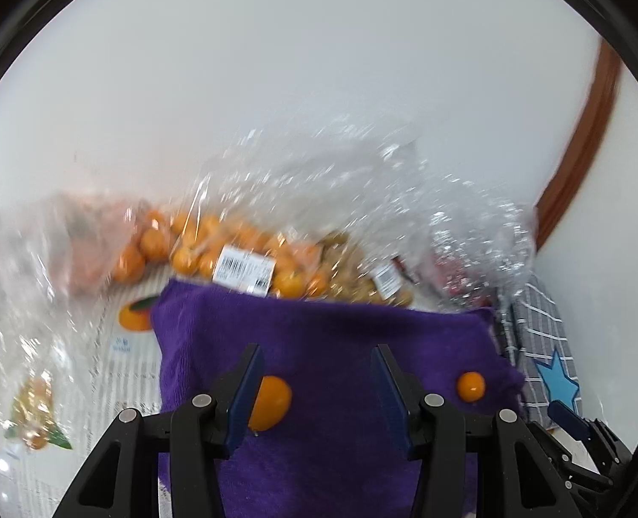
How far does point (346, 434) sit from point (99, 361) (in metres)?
0.217

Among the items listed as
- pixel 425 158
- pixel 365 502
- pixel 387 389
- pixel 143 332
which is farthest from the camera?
pixel 425 158

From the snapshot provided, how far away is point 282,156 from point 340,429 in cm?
26.2

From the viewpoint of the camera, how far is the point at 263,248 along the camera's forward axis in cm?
26.2

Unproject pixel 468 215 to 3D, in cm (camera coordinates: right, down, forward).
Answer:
(18.0, -5.7, 27.9)

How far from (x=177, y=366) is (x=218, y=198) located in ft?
0.553

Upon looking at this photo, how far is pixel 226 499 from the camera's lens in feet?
0.363

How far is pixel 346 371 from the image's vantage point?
0.220 meters

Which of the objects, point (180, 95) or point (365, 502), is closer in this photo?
point (365, 502)

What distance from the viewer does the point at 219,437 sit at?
0.058 m

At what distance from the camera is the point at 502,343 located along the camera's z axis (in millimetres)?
299

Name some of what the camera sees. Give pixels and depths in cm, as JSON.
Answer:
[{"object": "purple towel", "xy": [322, 350], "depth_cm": 22.8}]

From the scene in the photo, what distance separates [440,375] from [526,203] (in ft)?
1.644

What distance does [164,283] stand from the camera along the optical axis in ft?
0.765

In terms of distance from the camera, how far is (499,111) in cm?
30.7

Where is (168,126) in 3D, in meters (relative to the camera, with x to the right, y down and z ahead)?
(-0.167, -0.153, 0.233)

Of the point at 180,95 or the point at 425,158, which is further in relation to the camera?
the point at 425,158

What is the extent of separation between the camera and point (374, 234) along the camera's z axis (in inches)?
11.80
